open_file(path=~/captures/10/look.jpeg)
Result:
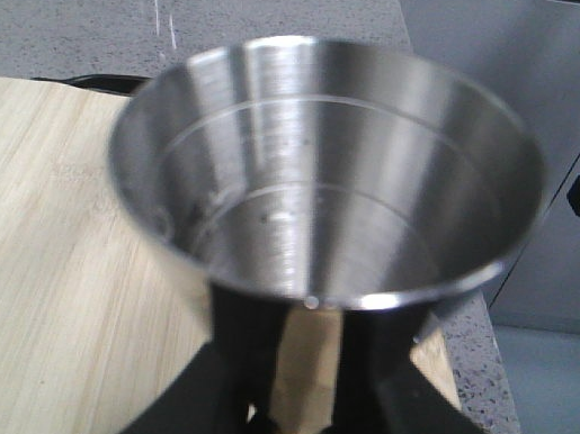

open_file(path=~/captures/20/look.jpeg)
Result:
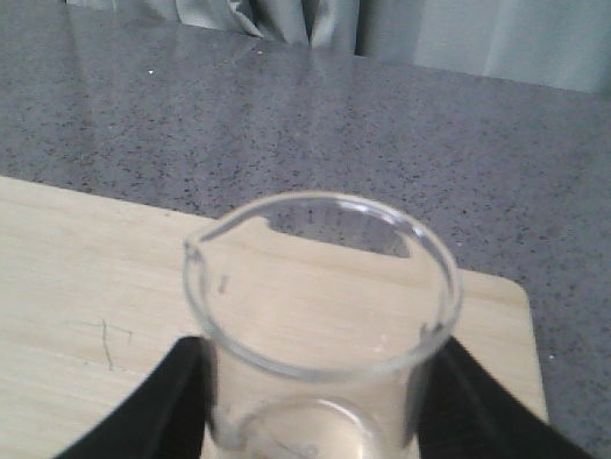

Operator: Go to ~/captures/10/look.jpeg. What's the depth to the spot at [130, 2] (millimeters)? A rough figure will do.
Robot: Roughly 413mm
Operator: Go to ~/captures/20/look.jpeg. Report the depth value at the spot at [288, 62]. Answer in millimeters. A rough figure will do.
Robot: Roughly 460mm
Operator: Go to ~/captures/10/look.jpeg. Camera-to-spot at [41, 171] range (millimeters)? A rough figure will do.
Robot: Roughly 245mm
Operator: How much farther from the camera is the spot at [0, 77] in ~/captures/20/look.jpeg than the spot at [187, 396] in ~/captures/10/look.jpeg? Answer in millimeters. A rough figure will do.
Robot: 307mm
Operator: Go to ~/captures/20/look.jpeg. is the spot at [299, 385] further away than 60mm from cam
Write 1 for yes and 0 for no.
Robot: 1
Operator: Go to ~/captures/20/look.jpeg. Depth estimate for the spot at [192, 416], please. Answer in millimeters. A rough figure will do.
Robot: Roughly 101mm
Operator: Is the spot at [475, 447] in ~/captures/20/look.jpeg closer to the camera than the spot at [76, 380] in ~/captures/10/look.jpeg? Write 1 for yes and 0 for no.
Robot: 1
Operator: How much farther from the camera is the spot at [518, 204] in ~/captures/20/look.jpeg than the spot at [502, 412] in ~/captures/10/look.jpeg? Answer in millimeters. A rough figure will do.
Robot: 80mm
